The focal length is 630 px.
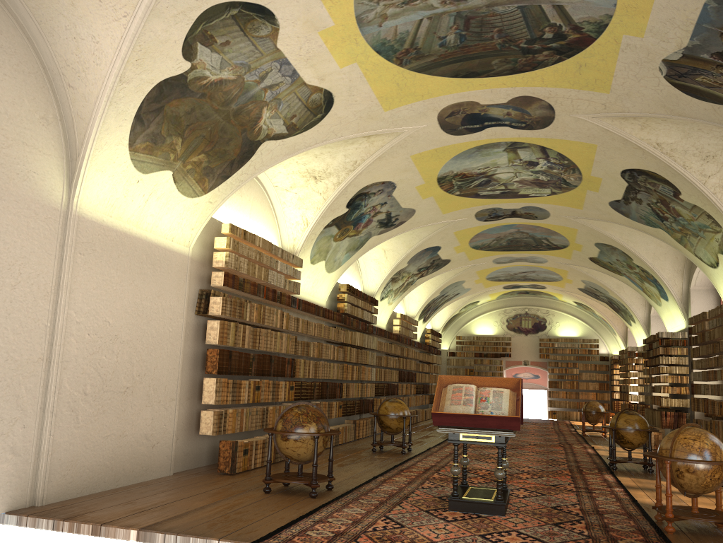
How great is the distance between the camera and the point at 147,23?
8.11m

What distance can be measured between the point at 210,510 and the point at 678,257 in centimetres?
1750

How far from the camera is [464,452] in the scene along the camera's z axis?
10291mm

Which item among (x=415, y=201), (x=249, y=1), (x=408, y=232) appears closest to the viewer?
(x=249, y=1)

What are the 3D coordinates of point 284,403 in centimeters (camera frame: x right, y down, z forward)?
(-192, 296, 1557)

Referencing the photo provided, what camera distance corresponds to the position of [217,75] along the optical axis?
9.61 metres

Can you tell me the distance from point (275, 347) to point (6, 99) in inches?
311

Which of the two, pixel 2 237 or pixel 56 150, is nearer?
pixel 2 237

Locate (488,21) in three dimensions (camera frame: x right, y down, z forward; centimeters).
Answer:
(201, -412, 985)

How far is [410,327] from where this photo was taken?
29292mm

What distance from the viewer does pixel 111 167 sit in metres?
9.37

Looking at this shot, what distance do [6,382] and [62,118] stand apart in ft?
12.2

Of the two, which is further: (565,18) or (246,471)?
(246,471)

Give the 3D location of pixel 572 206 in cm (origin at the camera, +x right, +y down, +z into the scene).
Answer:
(637, -233, 1893)

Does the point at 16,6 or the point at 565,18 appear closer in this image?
the point at 16,6

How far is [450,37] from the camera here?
33.9 feet

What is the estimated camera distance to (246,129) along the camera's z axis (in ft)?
36.5

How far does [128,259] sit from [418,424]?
19.7 metres

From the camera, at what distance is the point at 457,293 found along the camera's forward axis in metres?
33.7

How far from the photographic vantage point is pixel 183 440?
1188 centimetres

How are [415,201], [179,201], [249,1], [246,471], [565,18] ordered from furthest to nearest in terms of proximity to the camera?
[415,201], [246,471], [179,201], [565,18], [249,1]

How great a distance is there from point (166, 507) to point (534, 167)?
476 inches

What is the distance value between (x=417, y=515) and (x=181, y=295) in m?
5.90
